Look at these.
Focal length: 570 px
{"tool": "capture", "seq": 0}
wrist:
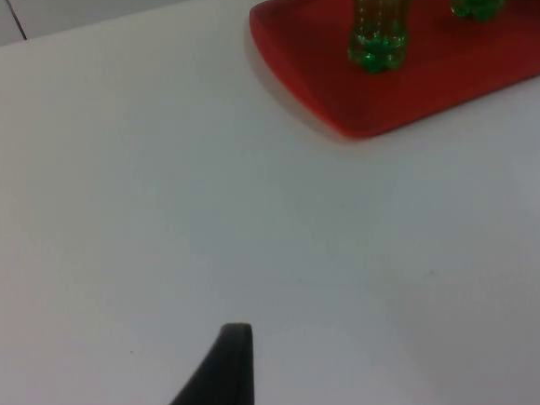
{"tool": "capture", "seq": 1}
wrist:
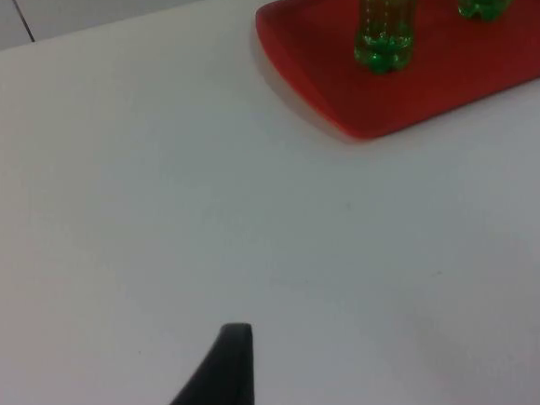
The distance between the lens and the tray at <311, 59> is 63.3 centimetres.
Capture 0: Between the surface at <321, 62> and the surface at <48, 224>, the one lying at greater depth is the surface at <321, 62>.
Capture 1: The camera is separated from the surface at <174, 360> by 42.6 centimetres.
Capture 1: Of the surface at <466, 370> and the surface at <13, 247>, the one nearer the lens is the surface at <466, 370>.
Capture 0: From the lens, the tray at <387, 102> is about 58.4 centimetres away.
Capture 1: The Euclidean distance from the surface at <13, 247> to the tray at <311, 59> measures 35.9 centimetres.
